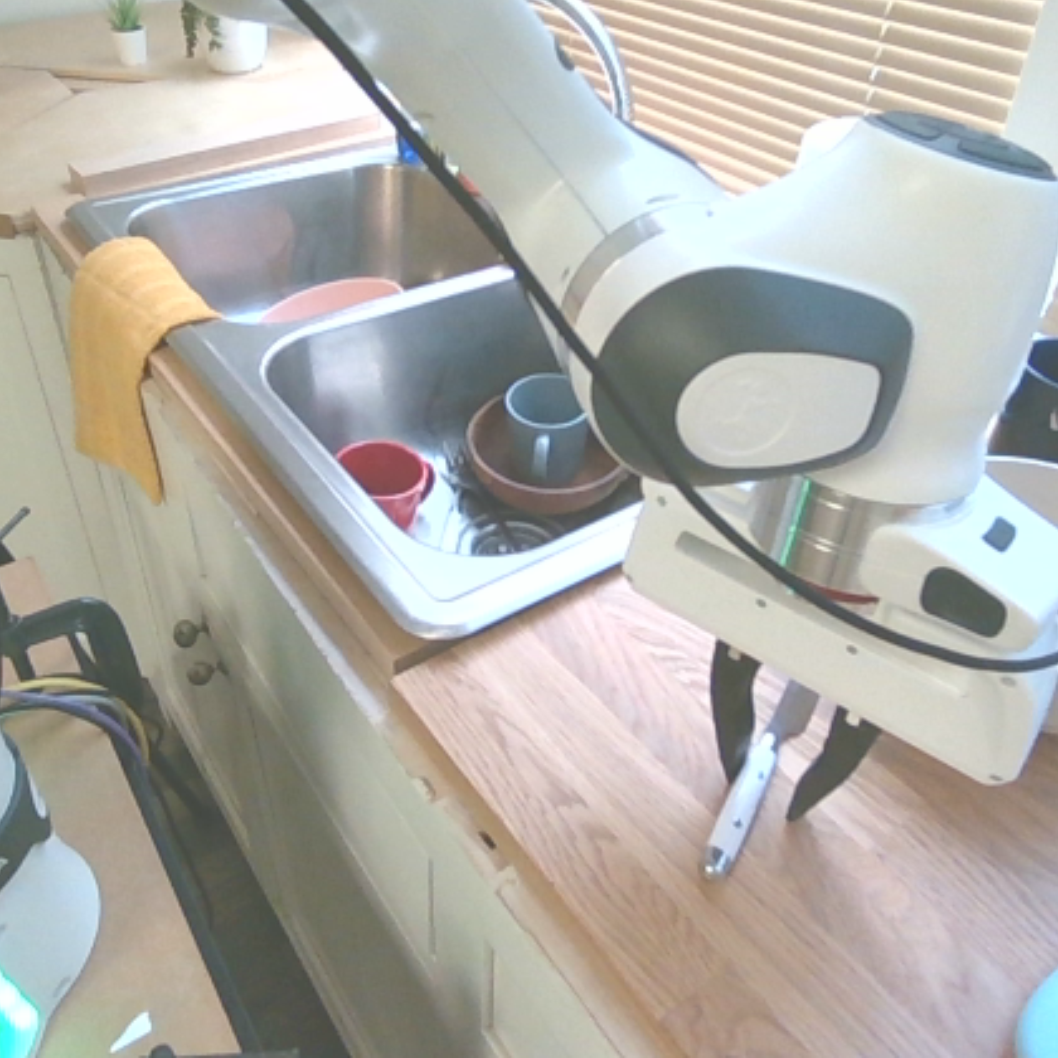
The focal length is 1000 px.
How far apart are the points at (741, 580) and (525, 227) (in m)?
0.19
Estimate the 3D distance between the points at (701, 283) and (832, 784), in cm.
28.8
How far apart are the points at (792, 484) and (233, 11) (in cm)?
26.7
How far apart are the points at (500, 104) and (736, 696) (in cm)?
30.9
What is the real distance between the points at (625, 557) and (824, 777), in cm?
14.1
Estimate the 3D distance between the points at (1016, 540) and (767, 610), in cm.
11.0
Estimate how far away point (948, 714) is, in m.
0.42
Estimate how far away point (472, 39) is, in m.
0.37
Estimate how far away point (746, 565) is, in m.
0.46
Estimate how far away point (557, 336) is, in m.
0.38
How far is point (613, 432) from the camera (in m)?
0.35
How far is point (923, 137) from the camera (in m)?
0.33
